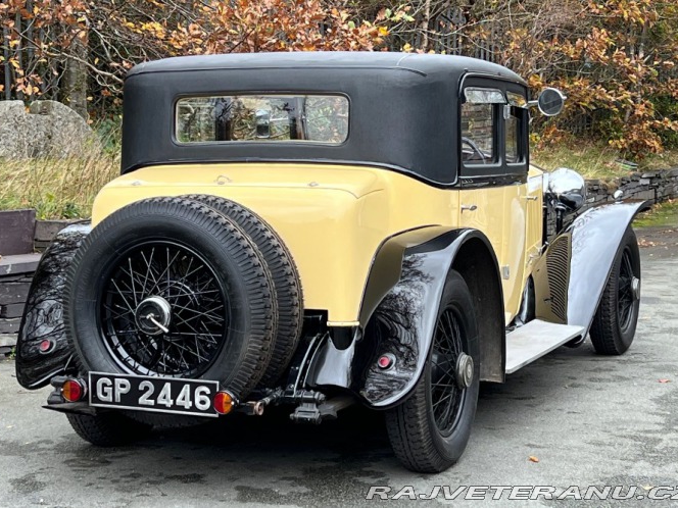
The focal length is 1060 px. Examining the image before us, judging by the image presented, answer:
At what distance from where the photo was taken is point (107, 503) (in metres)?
4.11

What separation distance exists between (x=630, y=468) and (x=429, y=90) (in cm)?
189

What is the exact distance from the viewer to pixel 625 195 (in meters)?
14.8

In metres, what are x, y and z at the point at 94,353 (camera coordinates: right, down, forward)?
(-0.95, 0.39, 4.11)

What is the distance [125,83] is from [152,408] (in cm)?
195

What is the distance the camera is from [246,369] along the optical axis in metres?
3.90

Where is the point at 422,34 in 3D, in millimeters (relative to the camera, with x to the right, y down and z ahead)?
(928, -2454, 11846)

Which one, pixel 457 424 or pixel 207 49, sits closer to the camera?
pixel 457 424

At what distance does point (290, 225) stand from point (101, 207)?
925 millimetres

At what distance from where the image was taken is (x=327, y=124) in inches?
194

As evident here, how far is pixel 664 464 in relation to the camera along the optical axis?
4.55m

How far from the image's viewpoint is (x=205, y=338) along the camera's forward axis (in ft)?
13.3

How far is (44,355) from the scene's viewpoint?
14.7 feet

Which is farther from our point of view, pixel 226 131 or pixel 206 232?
pixel 226 131

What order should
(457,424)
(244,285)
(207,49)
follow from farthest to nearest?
(207,49), (457,424), (244,285)

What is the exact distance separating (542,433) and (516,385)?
1.03 m

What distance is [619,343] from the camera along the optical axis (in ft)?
22.1

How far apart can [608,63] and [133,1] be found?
686cm

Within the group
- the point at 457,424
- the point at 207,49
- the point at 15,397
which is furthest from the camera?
the point at 207,49

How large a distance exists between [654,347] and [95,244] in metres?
4.24

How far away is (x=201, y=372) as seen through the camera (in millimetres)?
3989

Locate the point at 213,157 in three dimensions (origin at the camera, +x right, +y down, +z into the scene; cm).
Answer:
(-58, -45, 496)
